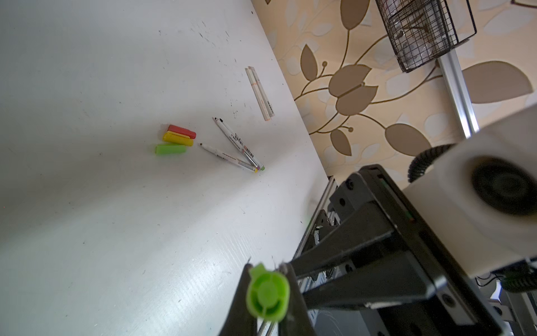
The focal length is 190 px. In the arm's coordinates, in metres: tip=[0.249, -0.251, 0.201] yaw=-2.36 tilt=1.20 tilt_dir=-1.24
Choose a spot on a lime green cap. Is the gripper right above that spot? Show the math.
Lime green cap: pixel (267, 293)
Spot straight below the gripper: (135, 282)
Offset right in the picture ≈ -0.031 m, ignoring height (the point only appears right of the landing spot because of the viewpoint)
Offset up in the picture ≈ -0.006 m
Picture right, in the arm's axes = (cos(yaw), sin(yaw)) = (cos(-2.36), sin(-2.36)) = (-0.710, -0.704)
Picture up, in the arm's axes = (-sin(yaw), cos(yaw)) = (0.704, -0.710)
Move = offset right × picture right + offset up × picture up = -0.031 × (-0.710, -0.704) + (-0.006) × (0.704, -0.710) = (0.018, 0.026) m
Target = tip + move = (0.249, -0.251) + (0.018, 0.026) = (0.267, -0.225) m
Distance to move = √(0.018² + 0.026²) = 0.032 m
Lined up (within 0.02 m)? 0.032 ≥ 0.02, so no
